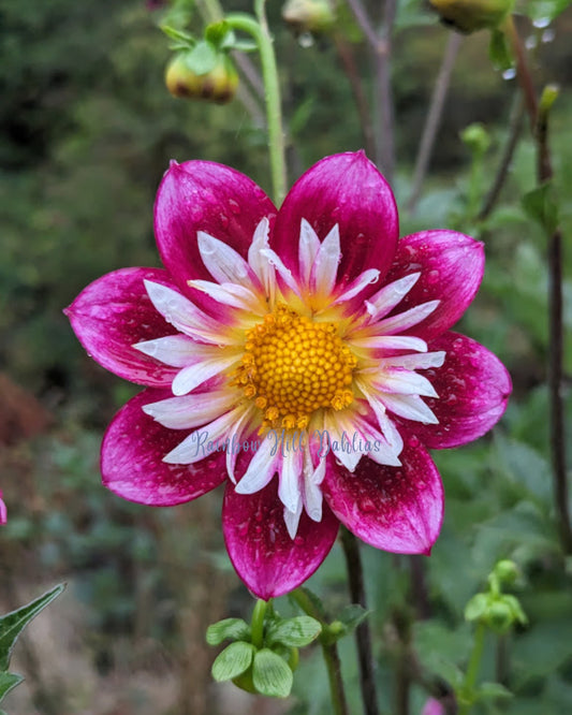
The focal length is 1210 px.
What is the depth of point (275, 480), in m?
0.269
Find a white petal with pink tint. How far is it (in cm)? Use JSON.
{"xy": [190, 409], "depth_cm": 26.8}
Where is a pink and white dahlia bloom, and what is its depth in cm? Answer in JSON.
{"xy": [292, 365], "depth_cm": 27.6}
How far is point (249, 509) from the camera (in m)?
0.265
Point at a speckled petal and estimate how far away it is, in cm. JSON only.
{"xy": [345, 208], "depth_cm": 26.0}
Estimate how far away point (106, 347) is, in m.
0.263
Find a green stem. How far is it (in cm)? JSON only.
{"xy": [270, 92], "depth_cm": 27.9}
